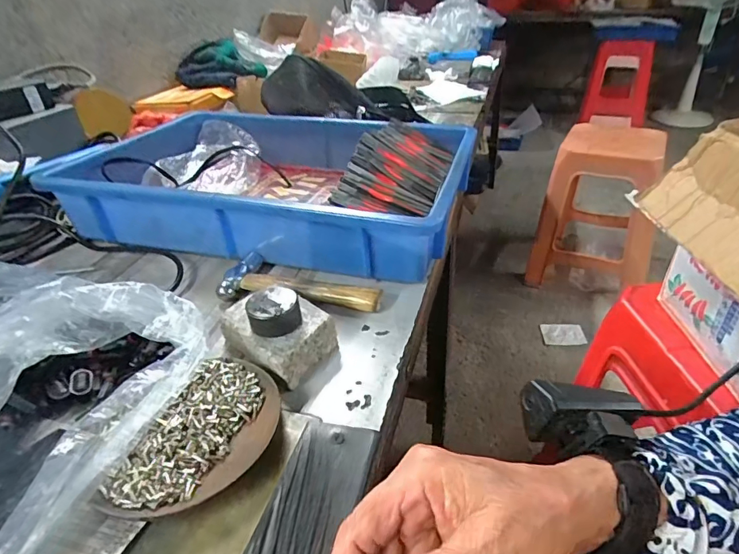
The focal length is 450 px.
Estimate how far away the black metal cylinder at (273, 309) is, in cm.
34.3
